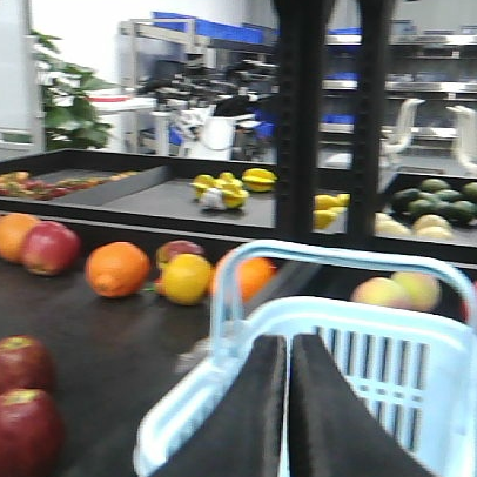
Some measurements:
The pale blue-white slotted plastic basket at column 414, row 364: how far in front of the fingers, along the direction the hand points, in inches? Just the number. 13.6
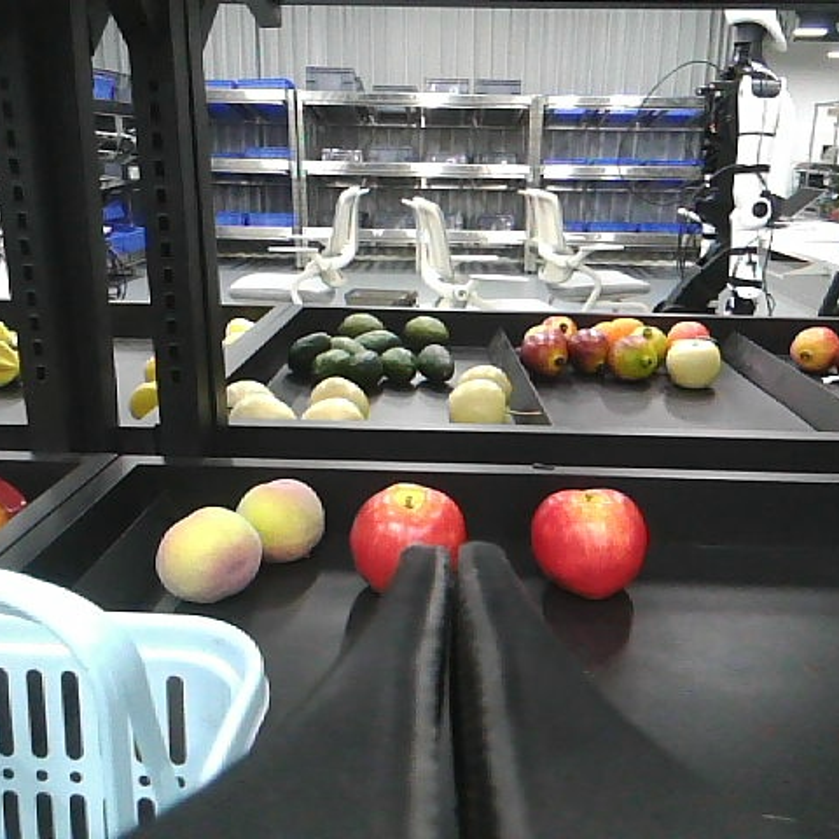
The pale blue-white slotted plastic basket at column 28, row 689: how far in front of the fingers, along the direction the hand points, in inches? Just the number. 8.9
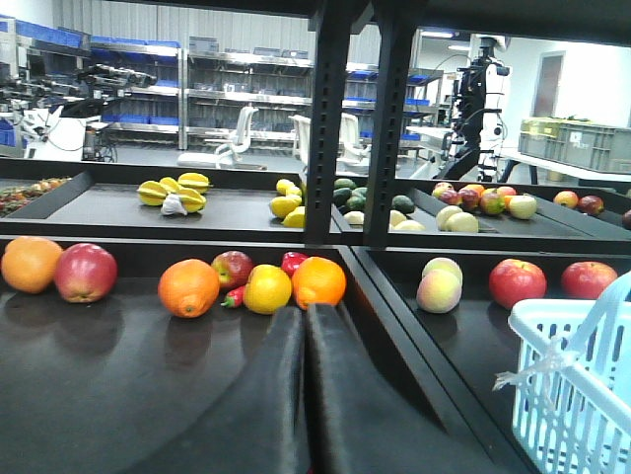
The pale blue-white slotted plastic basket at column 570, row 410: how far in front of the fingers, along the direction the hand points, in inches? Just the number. 9.2
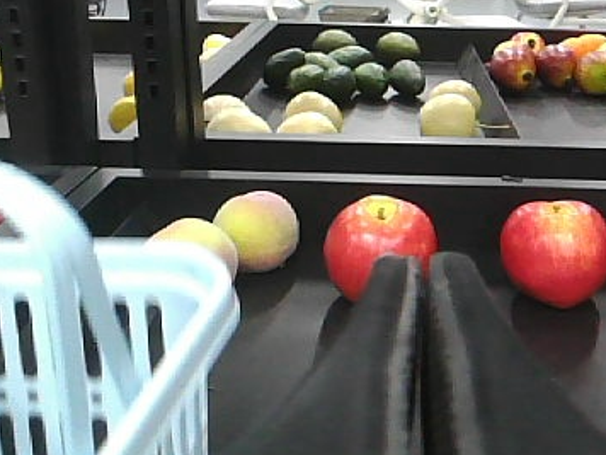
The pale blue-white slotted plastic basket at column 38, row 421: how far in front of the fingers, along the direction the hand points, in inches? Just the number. 9.0
